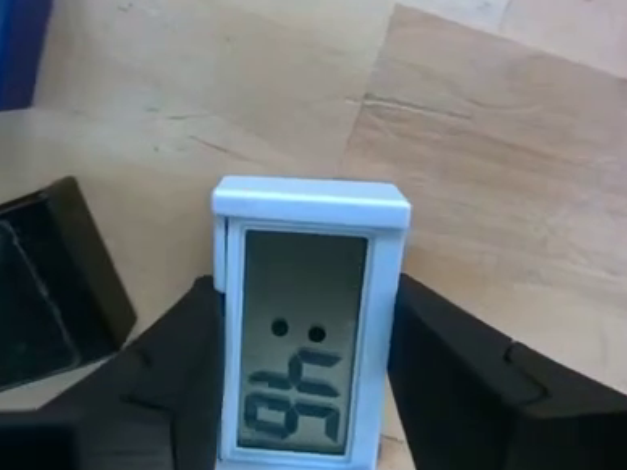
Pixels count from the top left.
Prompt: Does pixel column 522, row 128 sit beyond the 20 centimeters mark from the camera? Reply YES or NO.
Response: NO

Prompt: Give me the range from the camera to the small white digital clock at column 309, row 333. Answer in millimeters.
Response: about 101 millimeters

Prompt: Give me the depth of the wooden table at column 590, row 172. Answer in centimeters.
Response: about 11.3 centimeters

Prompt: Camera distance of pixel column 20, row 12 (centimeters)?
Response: about 8.3 centimeters

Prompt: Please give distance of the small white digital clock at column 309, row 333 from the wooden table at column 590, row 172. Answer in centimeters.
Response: about 6.7 centimeters

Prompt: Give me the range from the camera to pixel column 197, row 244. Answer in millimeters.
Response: about 110 millimeters

